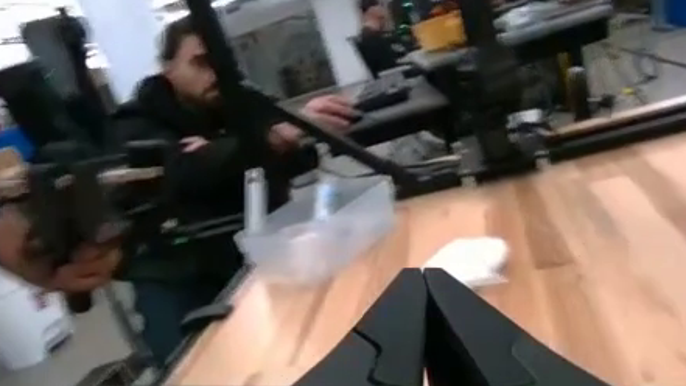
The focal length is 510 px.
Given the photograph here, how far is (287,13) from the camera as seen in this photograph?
4950mm

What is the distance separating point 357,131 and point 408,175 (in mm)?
414

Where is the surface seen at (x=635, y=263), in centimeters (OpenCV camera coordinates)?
(25.2, 6.1, 41.7)

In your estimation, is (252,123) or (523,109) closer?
(523,109)

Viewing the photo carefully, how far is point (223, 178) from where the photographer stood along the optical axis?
52.56 inches

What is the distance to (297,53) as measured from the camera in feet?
16.50

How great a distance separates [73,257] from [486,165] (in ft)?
1.74

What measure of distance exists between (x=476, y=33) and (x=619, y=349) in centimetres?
46.3

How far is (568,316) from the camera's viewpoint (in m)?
0.38

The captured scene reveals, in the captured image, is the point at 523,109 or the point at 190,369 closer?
the point at 190,369

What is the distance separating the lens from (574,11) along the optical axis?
113.5cm

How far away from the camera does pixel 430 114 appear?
1.14m

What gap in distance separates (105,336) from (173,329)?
1.97 m

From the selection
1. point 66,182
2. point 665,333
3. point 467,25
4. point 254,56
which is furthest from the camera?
point 254,56

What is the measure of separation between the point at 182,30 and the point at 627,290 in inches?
54.03

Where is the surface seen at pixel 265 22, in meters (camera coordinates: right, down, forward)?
(-0.741, -1.640, 4.958)

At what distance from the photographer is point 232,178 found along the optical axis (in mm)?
1338

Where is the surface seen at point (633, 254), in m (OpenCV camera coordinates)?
(0.258, 0.055, 0.430)

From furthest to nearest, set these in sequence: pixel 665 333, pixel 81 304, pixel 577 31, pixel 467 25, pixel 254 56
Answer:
pixel 254 56 > pixel 577 31 > pixel 467 25 > pixel 81 304 > pixel 665 333

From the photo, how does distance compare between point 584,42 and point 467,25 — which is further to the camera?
point 584,42

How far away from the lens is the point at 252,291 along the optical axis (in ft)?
2.09

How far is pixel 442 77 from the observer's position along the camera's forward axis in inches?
44.36

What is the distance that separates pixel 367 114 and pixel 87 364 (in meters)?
2.22
